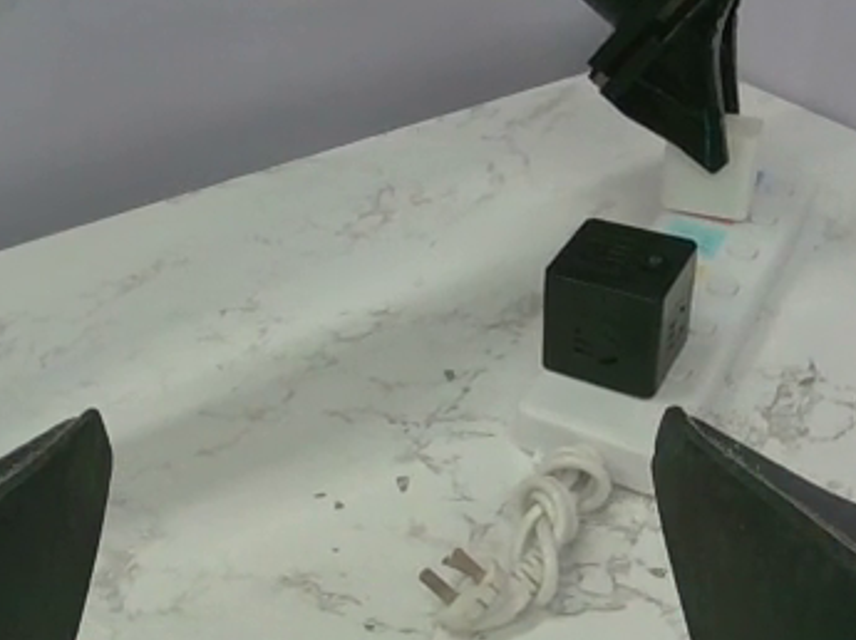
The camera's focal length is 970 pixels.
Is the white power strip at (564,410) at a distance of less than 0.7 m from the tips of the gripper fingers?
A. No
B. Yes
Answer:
B
